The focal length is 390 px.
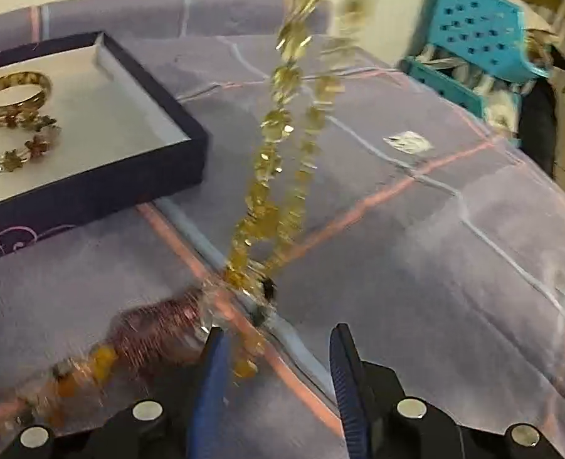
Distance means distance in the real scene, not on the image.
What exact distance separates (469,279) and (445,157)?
0.132m

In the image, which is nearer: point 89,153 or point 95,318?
point 95,318

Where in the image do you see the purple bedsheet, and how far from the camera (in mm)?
(432, 237), 218 mm

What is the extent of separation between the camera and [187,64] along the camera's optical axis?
30.4 cm

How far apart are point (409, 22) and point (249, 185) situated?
72.0cm

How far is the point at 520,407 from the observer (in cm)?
14.7

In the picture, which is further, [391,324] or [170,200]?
[170,200]

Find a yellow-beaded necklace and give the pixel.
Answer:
(275,162)

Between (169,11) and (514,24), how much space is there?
0.641 meters

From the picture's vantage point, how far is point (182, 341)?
134 millimetres

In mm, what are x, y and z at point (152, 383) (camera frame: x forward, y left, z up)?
(122, 45, -54)

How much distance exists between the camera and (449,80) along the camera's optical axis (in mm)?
734

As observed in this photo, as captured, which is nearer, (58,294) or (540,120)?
(58,294)

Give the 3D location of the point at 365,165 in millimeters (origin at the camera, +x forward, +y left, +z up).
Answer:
(257, -56, 44)

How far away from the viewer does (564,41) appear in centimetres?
78.3

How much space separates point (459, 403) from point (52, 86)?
327 mm

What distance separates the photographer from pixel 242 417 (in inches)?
4.91

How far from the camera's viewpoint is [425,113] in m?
0.352

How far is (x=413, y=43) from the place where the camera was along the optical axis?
0.780m
